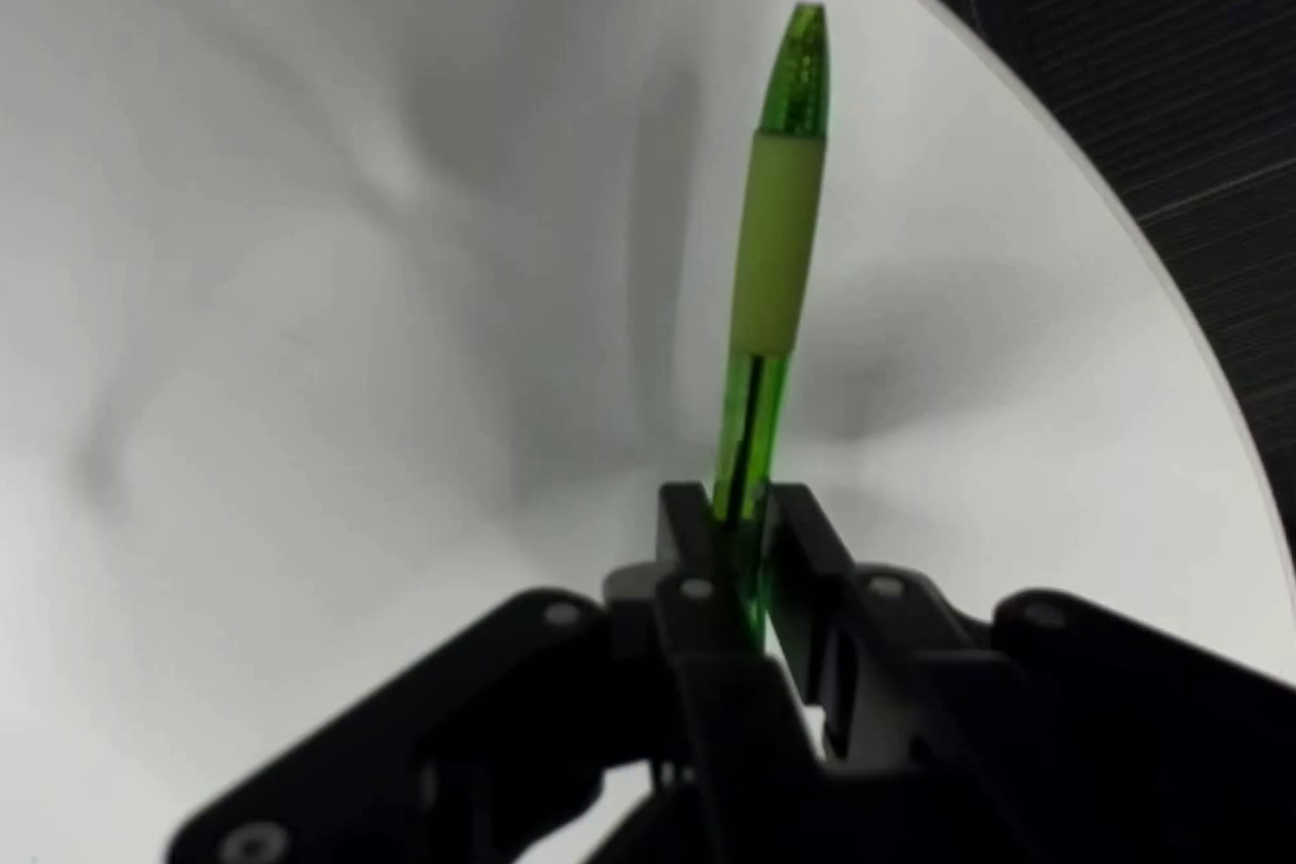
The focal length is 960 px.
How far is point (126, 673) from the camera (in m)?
0.235
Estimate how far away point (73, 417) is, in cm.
21.3
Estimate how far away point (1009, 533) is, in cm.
22.0
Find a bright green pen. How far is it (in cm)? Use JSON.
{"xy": [787, 156], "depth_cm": 14.3}
